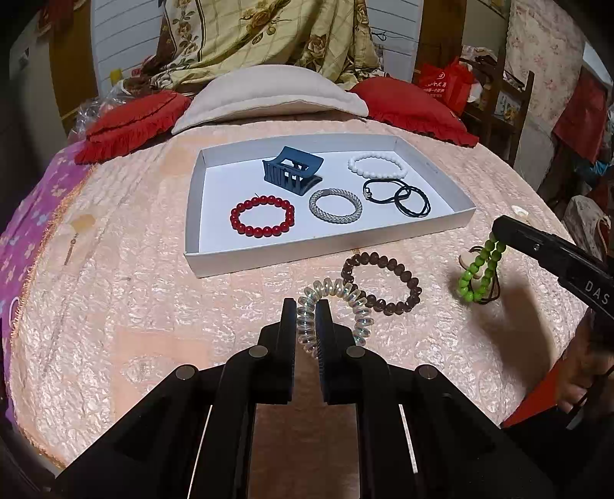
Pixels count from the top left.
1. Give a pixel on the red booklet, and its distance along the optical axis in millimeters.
red booklet not visible
2. Is it the case that point [428, 65] lies farther from the camera than the pink bed located at [134, 307]?
yes
